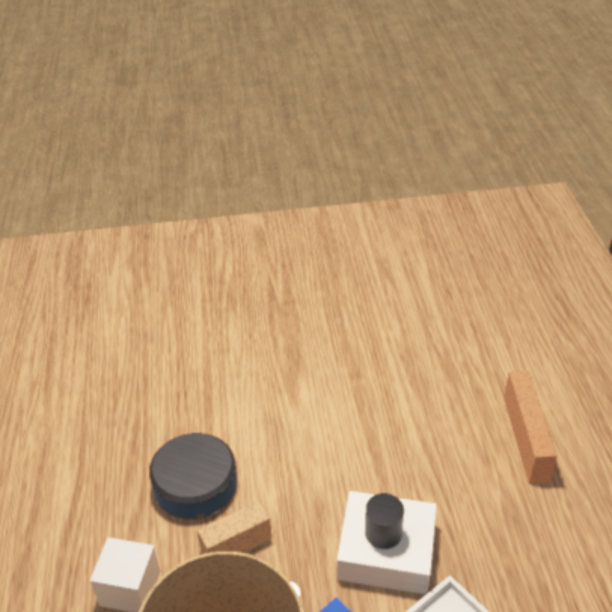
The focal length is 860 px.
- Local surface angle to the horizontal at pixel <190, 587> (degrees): 84
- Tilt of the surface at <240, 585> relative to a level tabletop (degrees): 82
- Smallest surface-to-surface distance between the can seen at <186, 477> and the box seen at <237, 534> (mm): 28
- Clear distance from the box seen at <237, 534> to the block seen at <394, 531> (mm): 67
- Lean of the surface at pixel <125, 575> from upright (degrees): 90
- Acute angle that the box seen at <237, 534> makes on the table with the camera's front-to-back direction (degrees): 61
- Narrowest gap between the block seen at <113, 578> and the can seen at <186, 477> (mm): 56
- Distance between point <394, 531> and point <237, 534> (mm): 141
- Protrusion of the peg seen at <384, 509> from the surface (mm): 37
